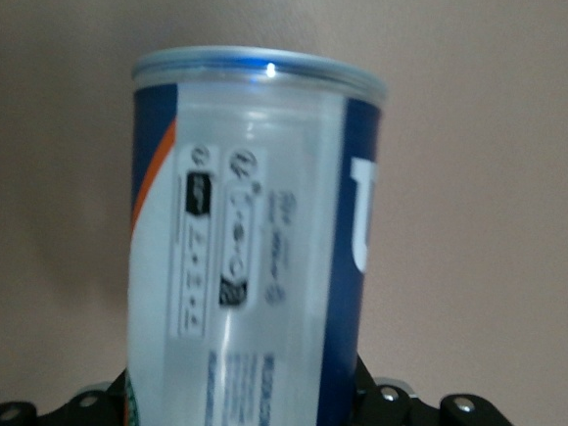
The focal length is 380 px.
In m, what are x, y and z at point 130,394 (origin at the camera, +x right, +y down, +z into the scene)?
(-0.039, 0.046, 0.095)

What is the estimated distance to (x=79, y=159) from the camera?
16.5cm

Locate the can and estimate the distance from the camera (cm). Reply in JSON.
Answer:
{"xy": [254, 255], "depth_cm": 8.6}

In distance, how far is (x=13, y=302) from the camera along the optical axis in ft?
0.528

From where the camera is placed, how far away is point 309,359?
0.300 feet

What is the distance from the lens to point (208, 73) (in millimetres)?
84

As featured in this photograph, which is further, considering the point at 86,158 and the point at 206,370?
the point at 86,158

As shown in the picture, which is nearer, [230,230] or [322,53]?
[230,230]

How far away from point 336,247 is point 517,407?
0.544 feet

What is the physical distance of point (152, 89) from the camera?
88 millimetres

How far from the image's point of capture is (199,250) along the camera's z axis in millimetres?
86

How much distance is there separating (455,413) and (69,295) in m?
0.155

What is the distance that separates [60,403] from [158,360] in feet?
0.372

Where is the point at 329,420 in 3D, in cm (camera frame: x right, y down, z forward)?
(1.2, 5.3, 9.6)

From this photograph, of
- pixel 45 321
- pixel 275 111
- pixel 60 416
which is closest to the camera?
pixel 275 111

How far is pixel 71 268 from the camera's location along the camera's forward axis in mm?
164

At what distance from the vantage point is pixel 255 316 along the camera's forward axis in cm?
8.7

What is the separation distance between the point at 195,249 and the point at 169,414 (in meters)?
0.040
